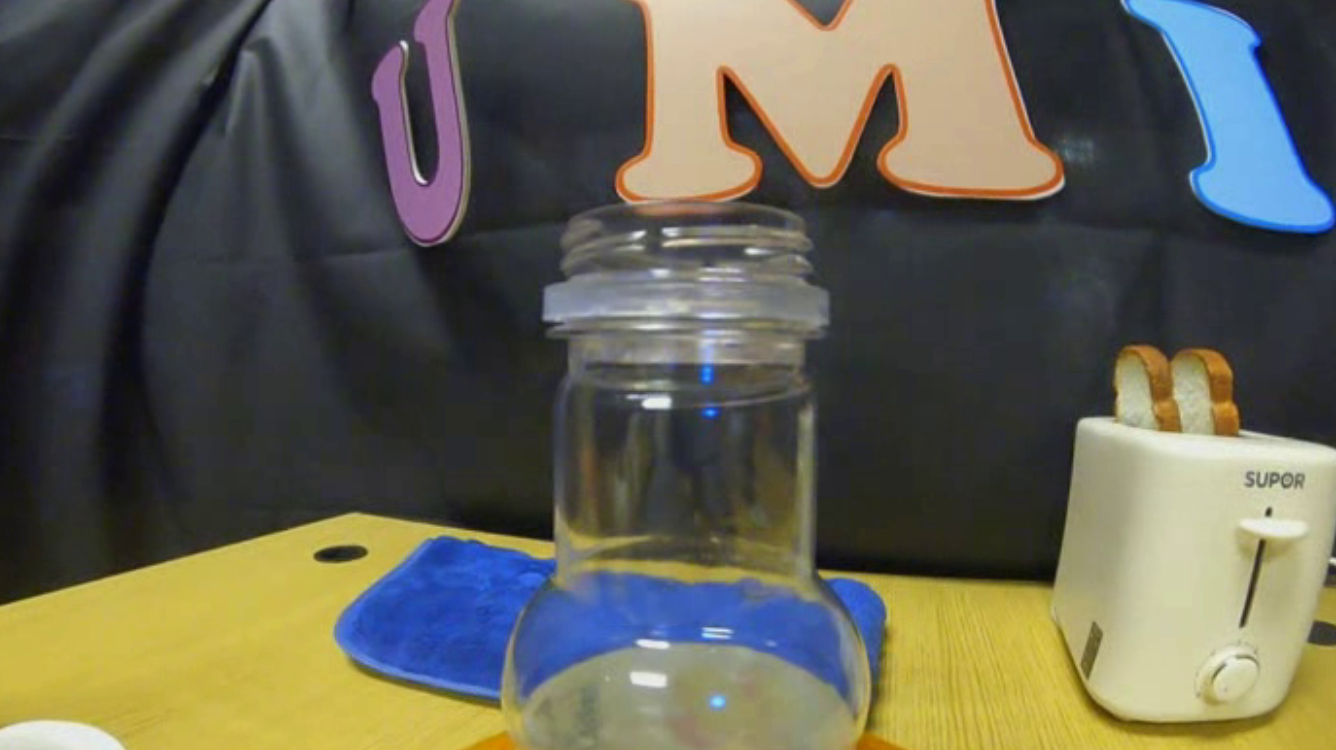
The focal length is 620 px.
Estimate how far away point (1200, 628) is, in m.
0.211
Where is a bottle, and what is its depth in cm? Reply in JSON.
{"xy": [689, 657], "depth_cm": 8.8}
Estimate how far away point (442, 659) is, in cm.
31.4
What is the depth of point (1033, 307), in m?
0.412
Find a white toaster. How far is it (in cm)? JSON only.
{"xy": [1200, 511], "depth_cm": 21.0}
